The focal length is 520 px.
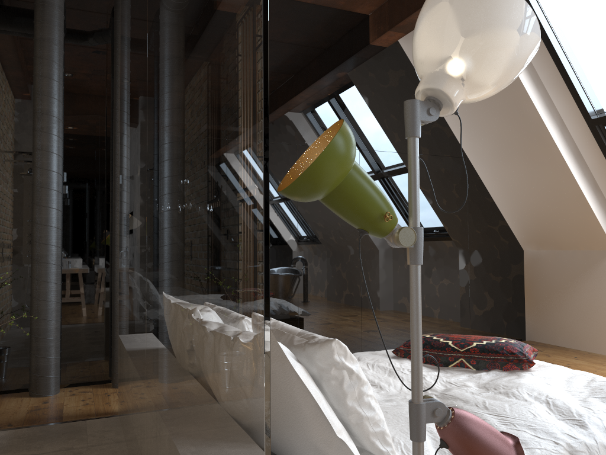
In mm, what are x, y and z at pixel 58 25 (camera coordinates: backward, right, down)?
(-3877, -1808, -1493)

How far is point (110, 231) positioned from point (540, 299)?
4.46 m

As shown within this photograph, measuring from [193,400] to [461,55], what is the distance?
3.14ft

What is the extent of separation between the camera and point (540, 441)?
1.79m

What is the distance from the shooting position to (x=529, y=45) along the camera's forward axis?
1.05m

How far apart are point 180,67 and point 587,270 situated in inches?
196

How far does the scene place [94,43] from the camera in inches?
165

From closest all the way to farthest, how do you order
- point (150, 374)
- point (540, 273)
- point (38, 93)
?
point (150, 374), point (38, 93), point (540, 273)

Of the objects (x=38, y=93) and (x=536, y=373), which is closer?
(x=536, y=373)

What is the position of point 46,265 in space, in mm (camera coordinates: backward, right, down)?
(-3761, -1838, 274)

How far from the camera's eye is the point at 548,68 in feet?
14.8

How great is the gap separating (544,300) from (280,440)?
4931 mm

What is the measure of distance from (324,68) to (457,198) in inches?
77.3

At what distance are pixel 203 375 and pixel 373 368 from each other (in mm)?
1754

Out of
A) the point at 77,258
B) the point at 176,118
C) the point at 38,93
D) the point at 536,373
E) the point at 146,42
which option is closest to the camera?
the point at 176,118

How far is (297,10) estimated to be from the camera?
16.2 ft

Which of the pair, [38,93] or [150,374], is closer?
[150,374]

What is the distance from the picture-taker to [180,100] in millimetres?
1417

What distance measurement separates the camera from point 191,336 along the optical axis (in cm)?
126

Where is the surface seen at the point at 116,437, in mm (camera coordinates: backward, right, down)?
(-2915, -1034, 1165)

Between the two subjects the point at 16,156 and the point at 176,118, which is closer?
the point at 176,118

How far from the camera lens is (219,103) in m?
1.03

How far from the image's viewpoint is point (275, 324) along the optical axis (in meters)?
2.00
